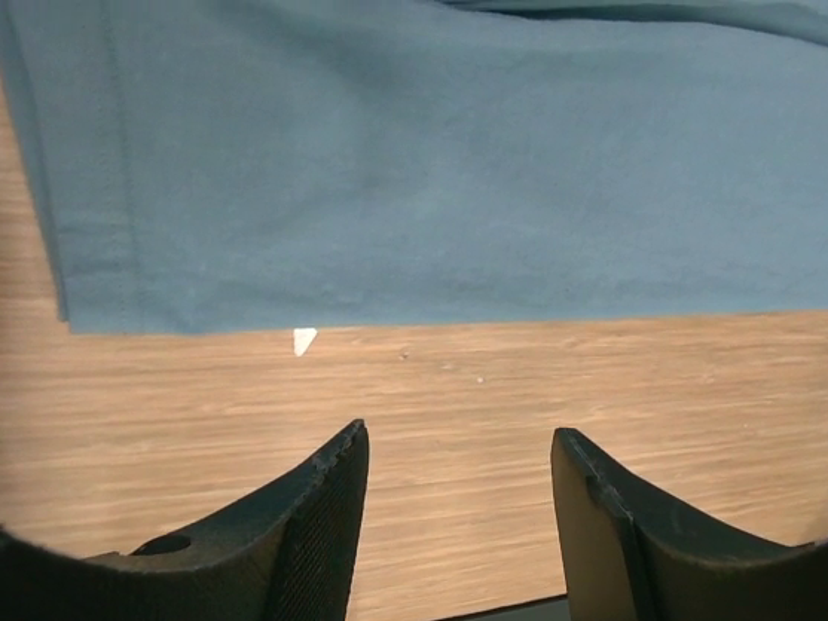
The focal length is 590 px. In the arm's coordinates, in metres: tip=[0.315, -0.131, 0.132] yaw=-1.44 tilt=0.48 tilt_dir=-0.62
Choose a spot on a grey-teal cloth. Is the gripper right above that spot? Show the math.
Grey-teal cloth: pixel (248, 164)
Spot straight below the gripper: (371, 268)
Offset right in the picture ≈ -0.042 m
Offset up in the picture ≈ 0.045 m
Picture right, in the arm's axes = (cos(yaw), sin(yaw)) = (cos(-1.44), sin(-1.44)) = (0.130, -0.991)
Picture up, in the arm's axes = (-sin(yaw), cos(yaw)) = (0.991, 0.130)
Move = offset right × picture right + offset up × picture up = -0.042 × (0.130, -0.991) + 0.045 × (0.991, 0.130) = (0.039, 0.047) m
New position = tip + move = (0.315, -0.131) + (0.039, 0.047) = (0.354, -0.084) m
Distance to move = √(0.039² + 0.047²) = 0.061 m
Lined up (within 0.02 m)? 0.061 ≥ 0.02, so no
